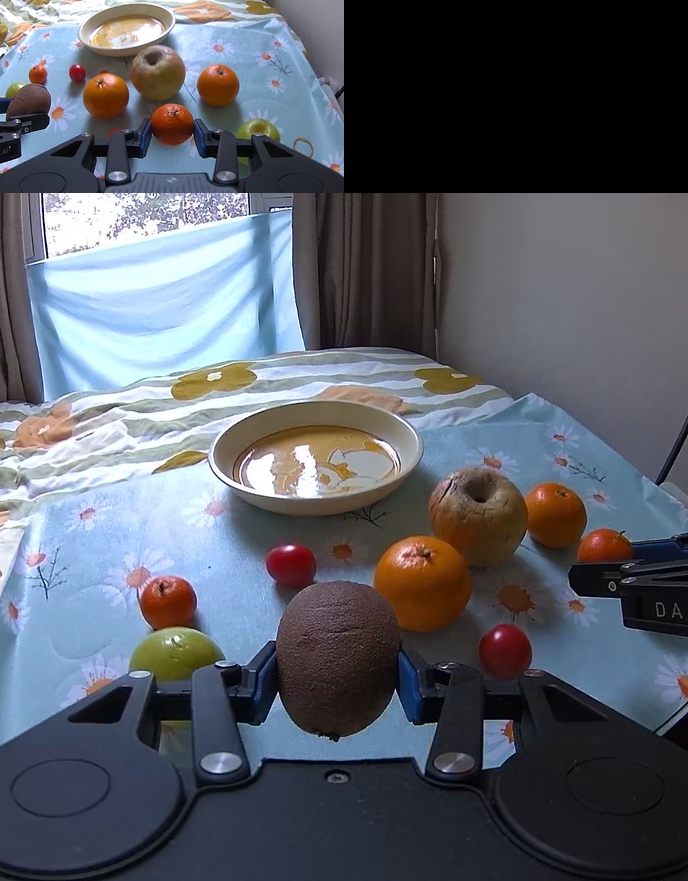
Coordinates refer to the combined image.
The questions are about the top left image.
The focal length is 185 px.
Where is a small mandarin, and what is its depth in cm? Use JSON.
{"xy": [172, 124], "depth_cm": 12.7}
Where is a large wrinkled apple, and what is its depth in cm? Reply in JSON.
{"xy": [157, 72], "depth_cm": 21.7}
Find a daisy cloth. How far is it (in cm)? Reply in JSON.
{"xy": [243, 46], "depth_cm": 34.9}
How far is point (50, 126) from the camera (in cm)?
21.6
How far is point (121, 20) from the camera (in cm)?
41.1
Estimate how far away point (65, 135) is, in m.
0.208
